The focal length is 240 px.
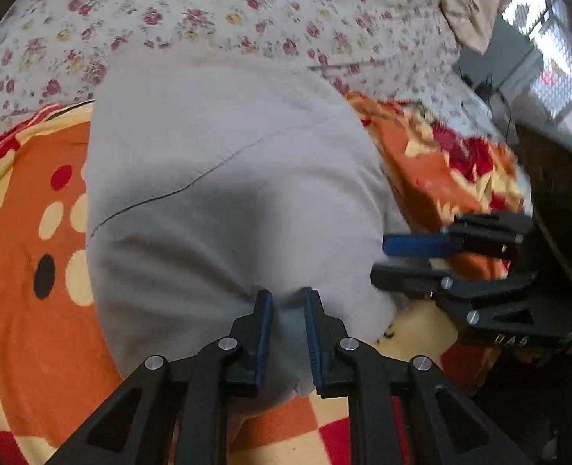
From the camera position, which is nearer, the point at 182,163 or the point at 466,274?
the point at 182,163

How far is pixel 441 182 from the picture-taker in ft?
0.95

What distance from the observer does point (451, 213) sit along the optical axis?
254 millimetres

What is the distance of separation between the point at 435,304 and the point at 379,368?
165mm

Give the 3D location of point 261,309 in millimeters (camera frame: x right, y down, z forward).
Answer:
(-11, 33, 99)

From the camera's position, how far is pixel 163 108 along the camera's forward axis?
12.9 centimetres

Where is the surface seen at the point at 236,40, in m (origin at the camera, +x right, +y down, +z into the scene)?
(-0.072, -0.277, 0.258)

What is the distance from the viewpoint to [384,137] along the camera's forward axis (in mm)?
266

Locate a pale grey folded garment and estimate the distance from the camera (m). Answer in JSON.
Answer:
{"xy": [218, 185], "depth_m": 0.124}

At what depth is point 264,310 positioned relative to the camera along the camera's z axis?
99 mm

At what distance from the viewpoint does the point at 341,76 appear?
1.225ft

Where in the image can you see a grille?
(549, 52)

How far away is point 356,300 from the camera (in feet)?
0.43

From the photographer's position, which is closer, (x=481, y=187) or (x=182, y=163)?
(x=182, y=163)

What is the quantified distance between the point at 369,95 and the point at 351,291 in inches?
18.38

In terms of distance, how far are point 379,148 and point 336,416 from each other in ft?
0.90

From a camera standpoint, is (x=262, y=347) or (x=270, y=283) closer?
(x=262, y=347)

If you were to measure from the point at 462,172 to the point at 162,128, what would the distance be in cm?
48.3

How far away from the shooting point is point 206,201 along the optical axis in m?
0.12
